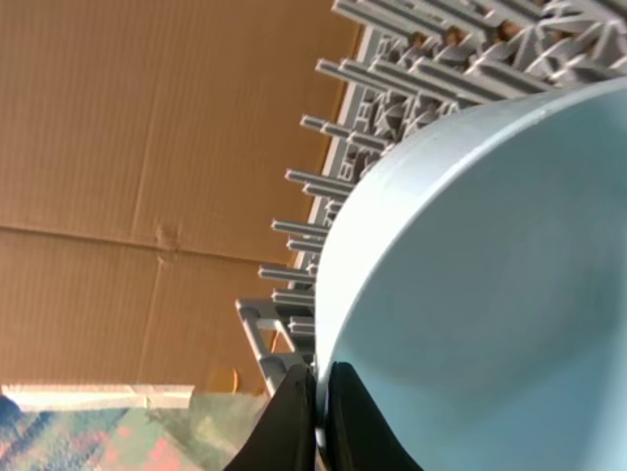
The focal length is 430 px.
(1) Am I right that the bowl at x=520, y=262 is closer to the camera than the spot at pixel x=363, y=28, or not? (yes/no)
Solution: Yes.
(2) Depth estimate for the spot at pixel x=126, y=314, please. Tell me briefly.
Solution: 54.0 centimeters, roughly.
(3) What's the distance from my viewpoint to the spot at pixel x=487, y=312? Answer in a sentence.
Solution: That's 15.2 centimeters.
(4) Judging from the image, how far is the bowl at x=520, y=262 from the spot at pixel x=598, y=365? Tell me briefly.
Solution: Straight line: 4.4 centimeters.
(5) Compared with the spot at pixel x=230, y=365, is the spot at pixel x=73, y=100 closer to the camera? (yes/no)
Solution: Yes.
